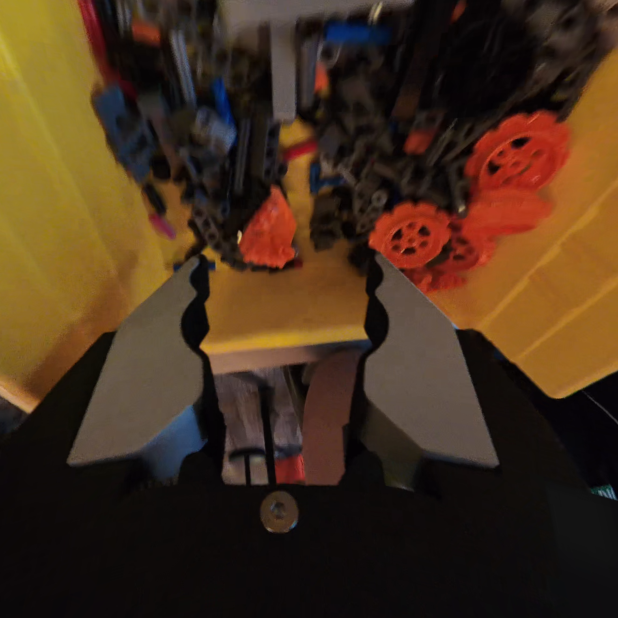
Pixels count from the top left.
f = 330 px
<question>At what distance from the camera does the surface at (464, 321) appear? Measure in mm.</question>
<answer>204 mm</answer>
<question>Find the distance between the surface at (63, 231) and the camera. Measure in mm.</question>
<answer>85 mm</answer>
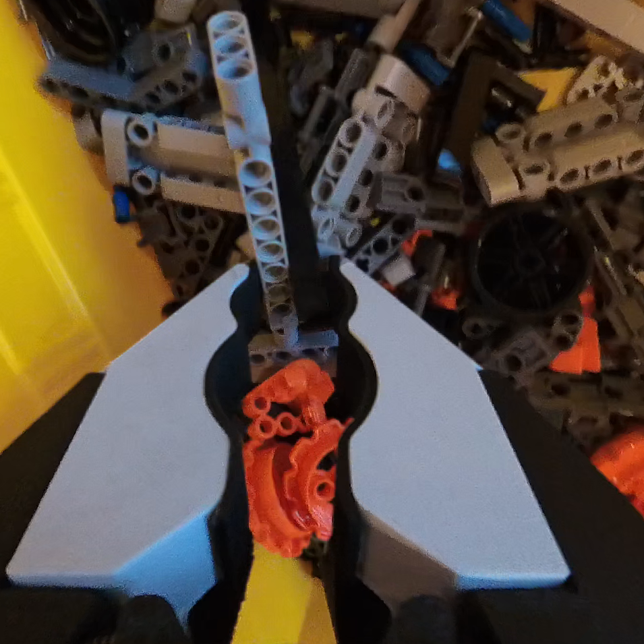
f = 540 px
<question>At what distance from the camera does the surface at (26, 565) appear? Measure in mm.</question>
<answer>64 mm</answer>
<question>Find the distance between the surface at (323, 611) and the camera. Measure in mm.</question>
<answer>207 mm</answer>
